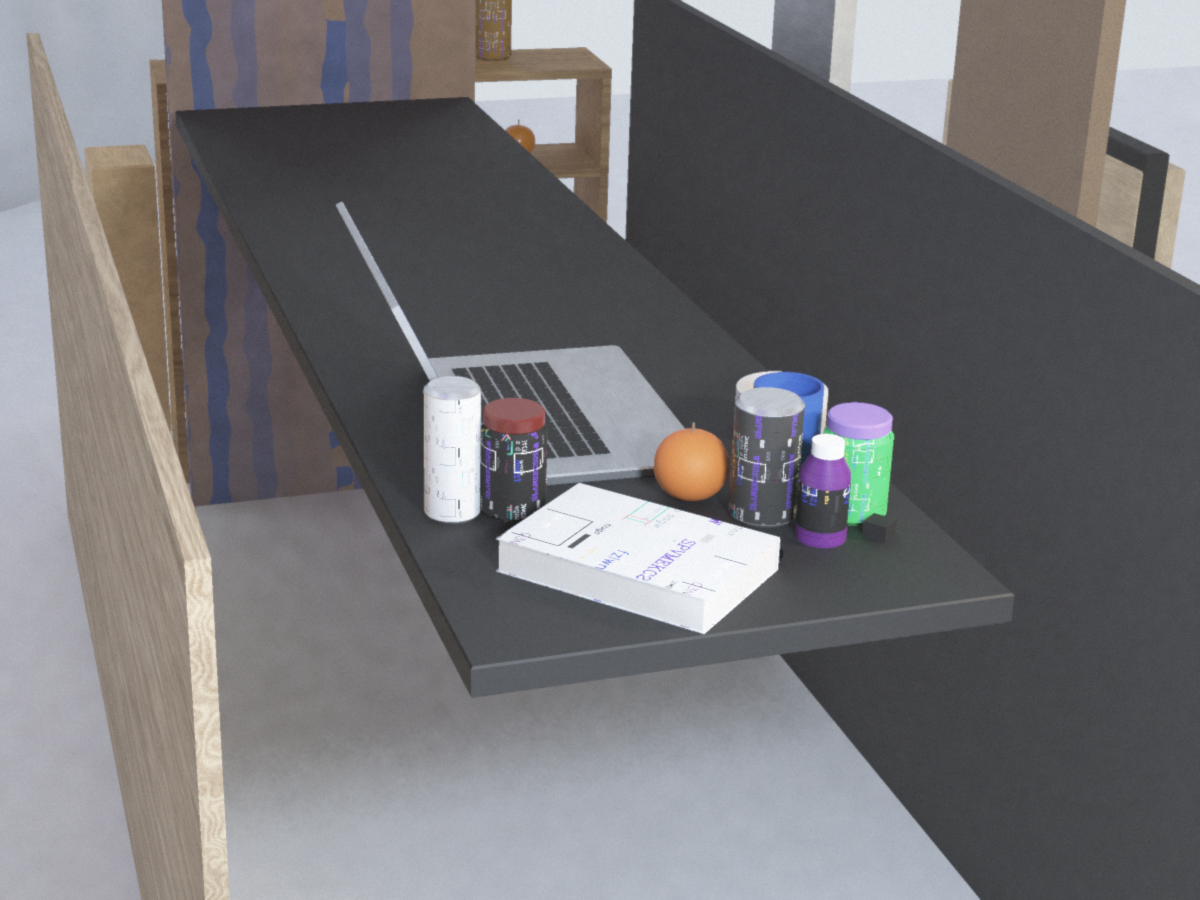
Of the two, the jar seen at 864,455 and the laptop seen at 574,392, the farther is the laptop.
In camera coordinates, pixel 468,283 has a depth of 2.5 m.
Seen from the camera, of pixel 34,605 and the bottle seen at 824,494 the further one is pixel 34,605.
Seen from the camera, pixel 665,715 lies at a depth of 3.0 m.
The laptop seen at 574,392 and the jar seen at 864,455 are 0.4 m apart.
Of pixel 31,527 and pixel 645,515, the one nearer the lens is pixel 645,515.
